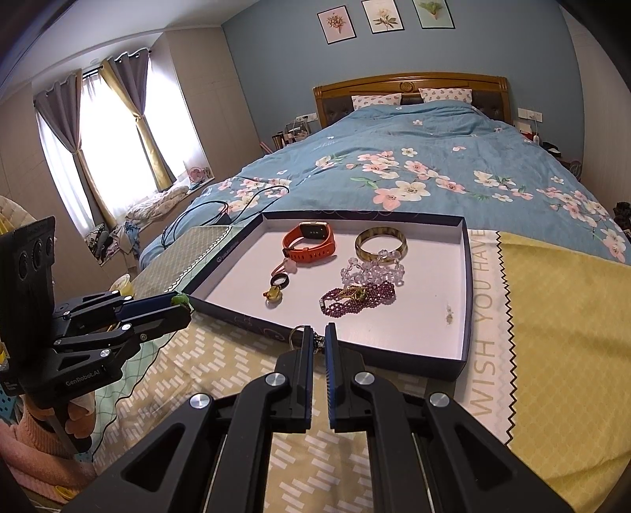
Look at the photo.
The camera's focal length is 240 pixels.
The actual distance between the point at (475, 281) and the point at (361, 185) is close to 414 mm.
Taking depth into account, the point at (148, 377) and the point at (225, 258) are 190 mm apart.
For the point at (414, 91) versus the point at (225, 258), the deeper object is the point at (414, 91).
